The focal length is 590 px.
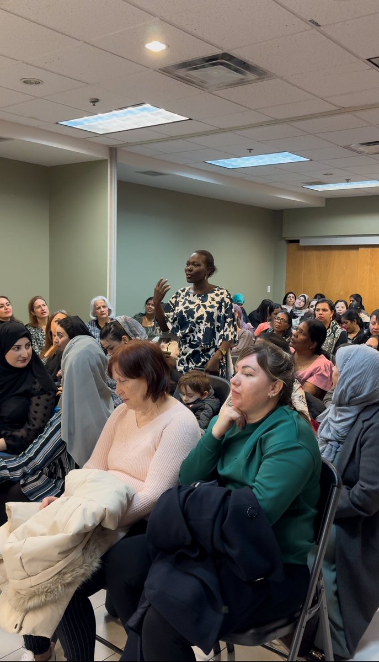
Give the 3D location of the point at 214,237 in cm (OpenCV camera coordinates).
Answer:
(48, -180, 1123)

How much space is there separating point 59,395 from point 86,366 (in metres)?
0.76

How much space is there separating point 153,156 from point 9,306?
302 cm

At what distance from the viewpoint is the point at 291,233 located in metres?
12.3

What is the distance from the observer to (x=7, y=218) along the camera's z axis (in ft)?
24.5

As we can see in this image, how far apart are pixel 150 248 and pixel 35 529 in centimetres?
833

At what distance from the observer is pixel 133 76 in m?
4.55

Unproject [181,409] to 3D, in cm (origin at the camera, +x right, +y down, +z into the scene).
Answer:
(-3, 30, 224)

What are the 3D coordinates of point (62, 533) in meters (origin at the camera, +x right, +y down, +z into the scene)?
(-0.39, 0.62, 1.79)

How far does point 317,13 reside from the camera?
11.1 feet

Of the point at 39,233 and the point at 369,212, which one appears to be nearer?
the point at 39,233

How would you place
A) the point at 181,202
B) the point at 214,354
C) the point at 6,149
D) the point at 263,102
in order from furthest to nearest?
the point at 181,202, the point at 6,149, the point at 263,102, the point at 214,354

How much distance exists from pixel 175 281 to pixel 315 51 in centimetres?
667

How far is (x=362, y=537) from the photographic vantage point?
2242 millimetres

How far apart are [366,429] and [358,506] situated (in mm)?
294

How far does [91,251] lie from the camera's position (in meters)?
7.41

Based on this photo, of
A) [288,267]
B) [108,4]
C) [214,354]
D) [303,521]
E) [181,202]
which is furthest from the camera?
[288,267]

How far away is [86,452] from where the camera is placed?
2.56m

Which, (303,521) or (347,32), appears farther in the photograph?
(347,32)

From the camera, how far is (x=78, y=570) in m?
1.80

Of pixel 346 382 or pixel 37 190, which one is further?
pixel 37 190

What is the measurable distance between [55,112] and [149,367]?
4164mm

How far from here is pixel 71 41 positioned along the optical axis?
3.85 meters
